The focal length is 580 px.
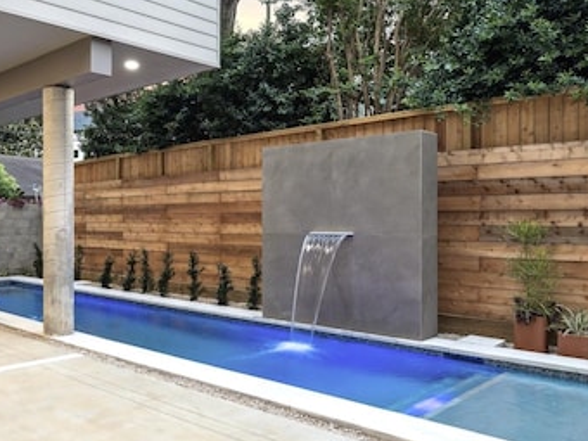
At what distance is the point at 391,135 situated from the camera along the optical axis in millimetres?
6460

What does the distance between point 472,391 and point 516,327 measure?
53.3 inches

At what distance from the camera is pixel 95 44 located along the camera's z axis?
550 centimetres

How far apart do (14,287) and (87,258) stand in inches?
61.2

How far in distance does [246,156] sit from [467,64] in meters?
3.48

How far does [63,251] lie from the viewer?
6080mm

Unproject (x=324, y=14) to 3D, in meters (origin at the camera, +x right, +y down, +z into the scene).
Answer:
(0.48, -3.47, 9.91)

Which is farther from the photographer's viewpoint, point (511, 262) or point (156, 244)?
point (156, 244)

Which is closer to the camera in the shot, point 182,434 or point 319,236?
point 182,434

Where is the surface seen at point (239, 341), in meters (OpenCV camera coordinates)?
(-0.65, 1.41, 6.69)

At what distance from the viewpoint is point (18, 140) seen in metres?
26.8

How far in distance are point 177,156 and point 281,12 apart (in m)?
3.16

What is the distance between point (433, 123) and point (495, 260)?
5.58 ft

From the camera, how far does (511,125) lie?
635 centimetres

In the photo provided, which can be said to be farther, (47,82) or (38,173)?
(38,173)

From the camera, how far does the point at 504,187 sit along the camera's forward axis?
6286 millimetres

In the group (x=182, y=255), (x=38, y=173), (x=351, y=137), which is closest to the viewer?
(x=351, y=137)

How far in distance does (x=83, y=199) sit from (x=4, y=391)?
26.3 ft

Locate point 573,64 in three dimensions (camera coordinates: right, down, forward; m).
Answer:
(2.81, -1.58, 6.28)

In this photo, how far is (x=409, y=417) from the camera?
382cm

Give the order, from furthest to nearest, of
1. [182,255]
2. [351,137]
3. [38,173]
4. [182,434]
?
[38,173] → [182,255] → [351,137] → [182,434]

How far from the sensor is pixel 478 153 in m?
6.46

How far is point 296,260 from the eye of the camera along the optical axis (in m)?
7.23
